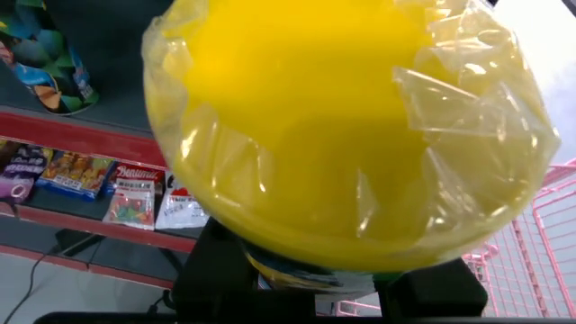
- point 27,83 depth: 332 mm
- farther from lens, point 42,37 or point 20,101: Point 20,101
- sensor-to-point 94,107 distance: 386 mm
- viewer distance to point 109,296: 1096 mm
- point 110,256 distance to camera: 1086 mm
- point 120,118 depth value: 378 mm
